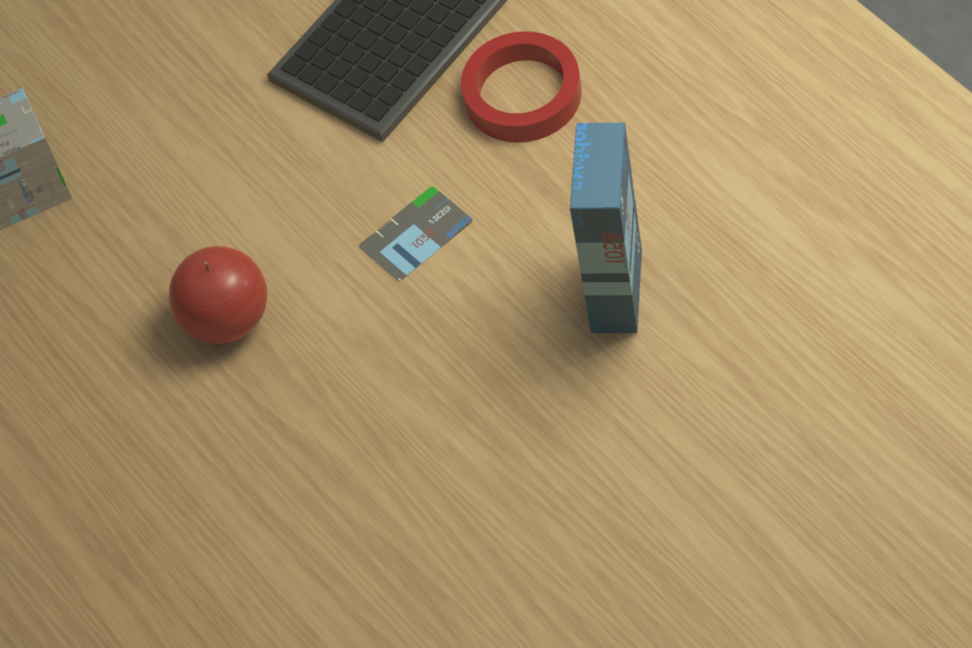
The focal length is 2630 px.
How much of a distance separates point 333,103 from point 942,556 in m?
0.676

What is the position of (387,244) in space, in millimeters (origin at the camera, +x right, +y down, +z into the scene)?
(-84, -67, 2231)

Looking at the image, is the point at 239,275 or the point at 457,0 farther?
the point at 457,0

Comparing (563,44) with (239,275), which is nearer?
(239,275)

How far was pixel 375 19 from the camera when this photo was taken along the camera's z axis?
234.4 cm

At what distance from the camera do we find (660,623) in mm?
2010

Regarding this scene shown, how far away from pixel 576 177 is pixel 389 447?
0.278 m

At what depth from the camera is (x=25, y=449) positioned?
2.166 m

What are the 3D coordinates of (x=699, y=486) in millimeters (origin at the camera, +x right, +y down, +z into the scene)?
(168, 128, 2070)

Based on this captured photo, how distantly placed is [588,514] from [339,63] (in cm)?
50.3

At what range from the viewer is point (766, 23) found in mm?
2308

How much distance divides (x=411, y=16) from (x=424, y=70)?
6.1cm

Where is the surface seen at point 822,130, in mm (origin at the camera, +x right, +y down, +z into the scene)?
(287, -165, 2239)

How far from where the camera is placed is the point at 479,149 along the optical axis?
7.460ft

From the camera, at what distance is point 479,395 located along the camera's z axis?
2140 mm

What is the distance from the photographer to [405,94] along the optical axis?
229.8cm

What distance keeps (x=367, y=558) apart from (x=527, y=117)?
1.396 feet

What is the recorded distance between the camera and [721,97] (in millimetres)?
2271

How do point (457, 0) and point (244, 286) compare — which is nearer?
point (244, 286)

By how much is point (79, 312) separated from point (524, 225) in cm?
38.5

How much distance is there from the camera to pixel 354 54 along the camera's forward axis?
7.630ft
